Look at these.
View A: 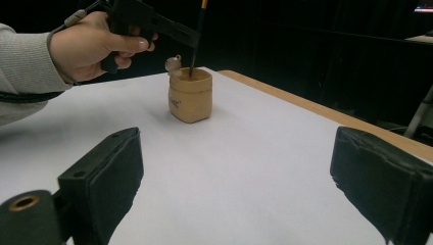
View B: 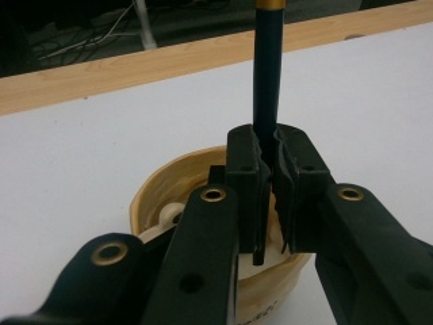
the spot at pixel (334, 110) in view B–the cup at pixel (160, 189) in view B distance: 0.203 m
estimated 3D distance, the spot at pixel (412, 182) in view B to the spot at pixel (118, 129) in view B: 0.246 m
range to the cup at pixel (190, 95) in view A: 0.363 m
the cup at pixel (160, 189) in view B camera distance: 0.135 m
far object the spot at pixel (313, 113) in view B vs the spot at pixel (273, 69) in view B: The spot at pixel (313, 113) in view B
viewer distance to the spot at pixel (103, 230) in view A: 0.063 m
